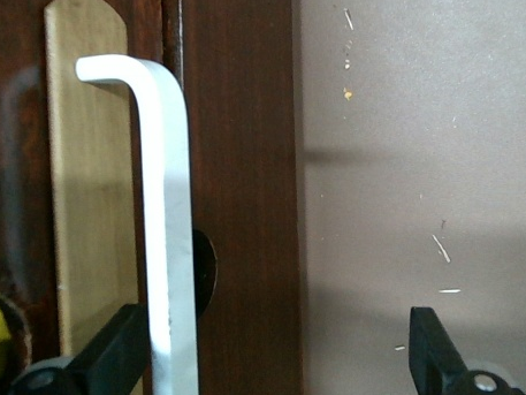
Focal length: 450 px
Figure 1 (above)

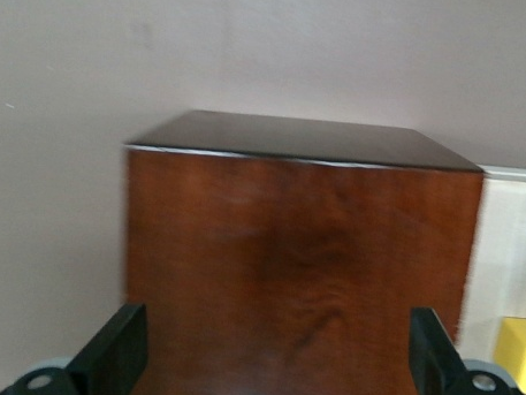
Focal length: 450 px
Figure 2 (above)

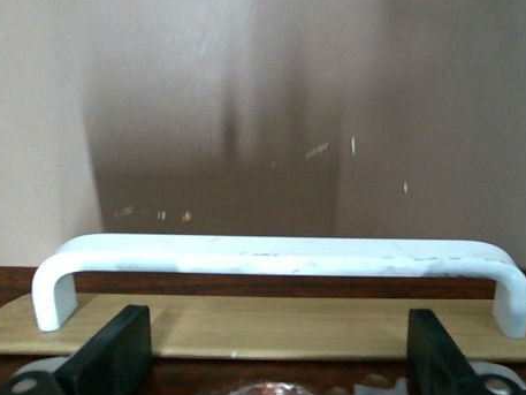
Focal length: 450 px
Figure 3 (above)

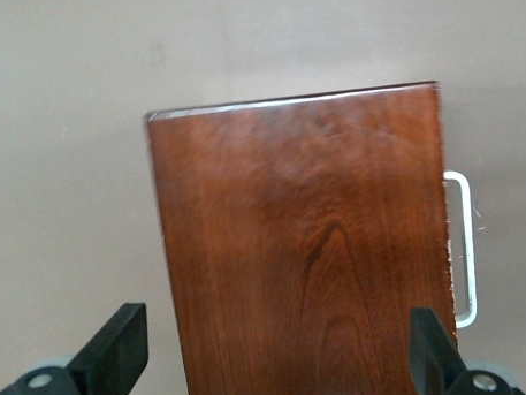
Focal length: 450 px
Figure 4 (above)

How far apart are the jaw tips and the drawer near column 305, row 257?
0.238 m.
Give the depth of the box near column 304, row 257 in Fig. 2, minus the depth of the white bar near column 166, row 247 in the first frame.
0.197 m.
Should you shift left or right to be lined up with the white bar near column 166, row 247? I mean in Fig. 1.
Left.
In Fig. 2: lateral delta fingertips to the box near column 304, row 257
0.008 m right.
